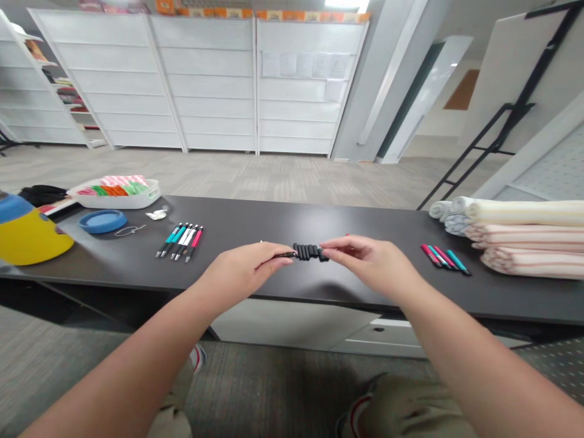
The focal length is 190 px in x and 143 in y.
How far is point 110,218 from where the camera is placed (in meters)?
0.434

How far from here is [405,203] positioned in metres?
1.982

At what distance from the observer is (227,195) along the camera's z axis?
1767mm

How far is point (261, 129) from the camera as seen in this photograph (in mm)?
2658

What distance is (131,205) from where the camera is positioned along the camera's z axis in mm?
495

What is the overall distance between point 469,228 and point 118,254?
2.634 feet

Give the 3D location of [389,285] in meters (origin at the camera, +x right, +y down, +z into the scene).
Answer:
(0.122, 0.111, 0.255)

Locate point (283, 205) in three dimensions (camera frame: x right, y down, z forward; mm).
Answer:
(-93, -192, 1973)

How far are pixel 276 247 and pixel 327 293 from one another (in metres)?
0.197

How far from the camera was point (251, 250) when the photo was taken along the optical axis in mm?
244

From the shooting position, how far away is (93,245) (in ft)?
1.272

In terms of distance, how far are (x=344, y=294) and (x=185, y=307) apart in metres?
0.272

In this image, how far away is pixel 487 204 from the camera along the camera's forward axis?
0.463 meters

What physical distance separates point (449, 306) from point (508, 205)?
398 mm

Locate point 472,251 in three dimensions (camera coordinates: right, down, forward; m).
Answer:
(0.437, 0.104, 0.508)

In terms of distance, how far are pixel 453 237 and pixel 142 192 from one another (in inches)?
34.58

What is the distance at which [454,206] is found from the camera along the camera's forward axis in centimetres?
55.4
